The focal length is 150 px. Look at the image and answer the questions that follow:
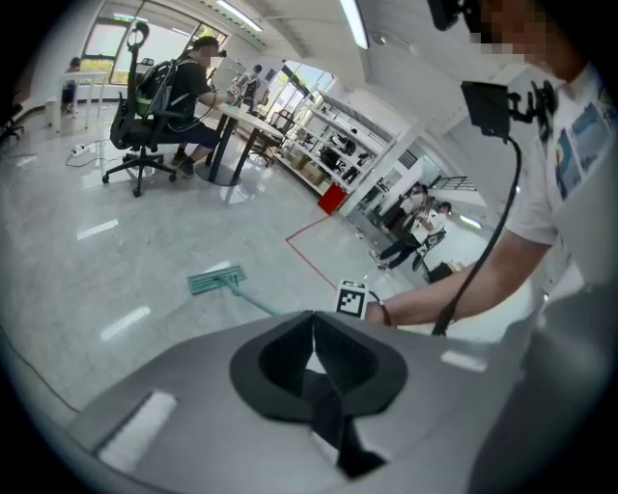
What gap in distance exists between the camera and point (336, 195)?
7.417 ft

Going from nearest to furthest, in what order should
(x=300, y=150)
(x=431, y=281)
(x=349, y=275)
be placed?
(x=349, y=275)
(x=300, y=150)
(x=431, y=281)

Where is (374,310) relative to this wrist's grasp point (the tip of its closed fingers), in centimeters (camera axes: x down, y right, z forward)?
(7.4, 12.4, 15.5)

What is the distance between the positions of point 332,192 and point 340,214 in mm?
659

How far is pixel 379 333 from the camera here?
0.234 feet

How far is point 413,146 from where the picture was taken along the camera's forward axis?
11.626ft

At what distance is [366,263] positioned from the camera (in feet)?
6.656

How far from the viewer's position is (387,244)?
122.09 inches

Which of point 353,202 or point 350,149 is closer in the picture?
point 350,149

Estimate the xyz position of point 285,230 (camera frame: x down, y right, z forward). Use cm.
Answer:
(-17.1, -23.5, 143.5)

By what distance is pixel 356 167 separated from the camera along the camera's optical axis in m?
2.245

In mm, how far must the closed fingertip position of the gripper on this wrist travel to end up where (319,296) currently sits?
1066

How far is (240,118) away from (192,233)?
909 mm

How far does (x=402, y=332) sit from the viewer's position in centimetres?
6.9

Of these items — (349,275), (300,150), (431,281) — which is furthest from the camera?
(431,281)

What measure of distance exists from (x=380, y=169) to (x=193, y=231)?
293.7 centimetres

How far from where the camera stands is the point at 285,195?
1.956 meters

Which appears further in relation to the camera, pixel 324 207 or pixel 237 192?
pixel 324 207

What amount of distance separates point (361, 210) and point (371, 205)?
272mm

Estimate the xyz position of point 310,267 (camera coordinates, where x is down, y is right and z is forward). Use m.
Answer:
(0.185, 0.015, 1.284)

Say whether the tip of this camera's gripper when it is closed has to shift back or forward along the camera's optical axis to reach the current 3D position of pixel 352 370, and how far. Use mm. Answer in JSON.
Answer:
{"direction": "back", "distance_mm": 42}

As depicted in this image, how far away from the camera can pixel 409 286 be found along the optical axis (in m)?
2.625

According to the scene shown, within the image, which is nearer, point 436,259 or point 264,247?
point 264,247

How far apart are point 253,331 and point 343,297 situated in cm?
23.5

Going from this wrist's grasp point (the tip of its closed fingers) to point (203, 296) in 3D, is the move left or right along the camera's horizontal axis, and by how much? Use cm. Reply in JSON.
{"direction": "left", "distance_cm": 55.5}

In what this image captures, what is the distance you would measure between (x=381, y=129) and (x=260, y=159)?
2192mm

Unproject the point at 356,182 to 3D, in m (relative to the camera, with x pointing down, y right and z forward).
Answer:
(-1.158, 0.861, 2.412)
